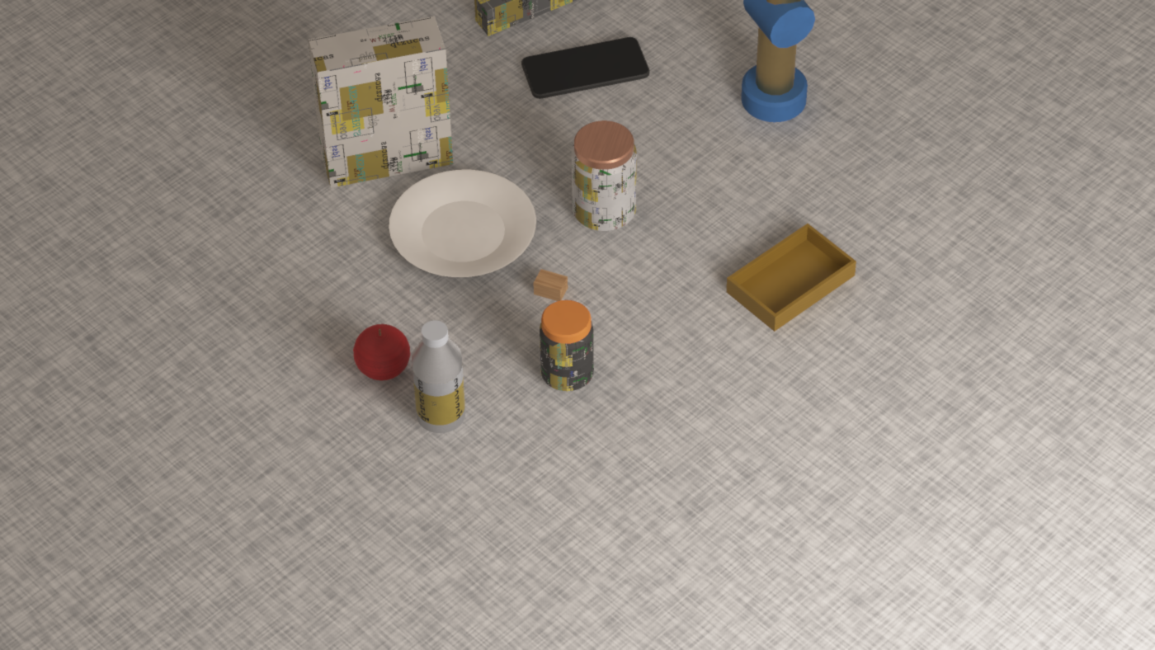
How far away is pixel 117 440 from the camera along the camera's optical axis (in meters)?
3.228

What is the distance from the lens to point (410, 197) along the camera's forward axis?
136.08 inches

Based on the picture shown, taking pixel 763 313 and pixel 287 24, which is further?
pixel 287 24

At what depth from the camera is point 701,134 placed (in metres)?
3.546

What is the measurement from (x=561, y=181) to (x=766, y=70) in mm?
297

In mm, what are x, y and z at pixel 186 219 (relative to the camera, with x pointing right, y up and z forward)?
(-489, 132, 3459)

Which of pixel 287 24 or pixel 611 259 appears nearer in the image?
pixel 611 259

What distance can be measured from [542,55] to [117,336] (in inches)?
27.44

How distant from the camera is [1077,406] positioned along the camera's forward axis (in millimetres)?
3246

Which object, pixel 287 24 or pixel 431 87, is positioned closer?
pixel 431 87

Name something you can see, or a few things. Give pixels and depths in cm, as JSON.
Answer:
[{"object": "box", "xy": [382, 101], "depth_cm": 340.1}]

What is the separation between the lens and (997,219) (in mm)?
3444

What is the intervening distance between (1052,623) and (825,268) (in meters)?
0.570

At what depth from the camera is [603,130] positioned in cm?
337.7

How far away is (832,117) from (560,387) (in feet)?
1.892

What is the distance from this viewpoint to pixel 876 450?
320.6 centimetres

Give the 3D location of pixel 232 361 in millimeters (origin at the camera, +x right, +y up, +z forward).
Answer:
(-414, -44, 3306)

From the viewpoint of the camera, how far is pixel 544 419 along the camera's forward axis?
3242mm
